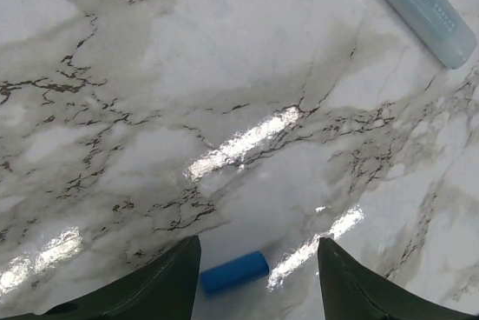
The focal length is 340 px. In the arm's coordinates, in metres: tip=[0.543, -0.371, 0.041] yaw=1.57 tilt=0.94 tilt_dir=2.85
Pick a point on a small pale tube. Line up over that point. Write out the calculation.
Small pale tube: at (424, 9)
Where the gripper would land: (249, 241)
Gap right in the picture ~ 0.098 m
Gap up in the picture ~ 0.125 m
Picture right, in the arm's axes = (cos(yaw), sin(yaw)) = (cos(1.57), sin(1.57)) = (0.001, 1.000)
Picture up, in the arm's axes = (-sin(yaw), cos(yaw)) = (-1.000, 0.001)
Move = gap right * picture right + gap up * picture up = 0.098 * (0.001, 1.000) + 0.125 * (-1.000, 0.001) = (-0.125, 0.098) m
Target = tip + move = (0.543, -0.371) + (-0.125, 0.098) = (0.418, -0.273) m
Distance to move = sqrt((-0.125)**2 + 0.098**2) = 0.159 m
Already lined up (within 0.02 m)? 0.159 >= 0.02, so no
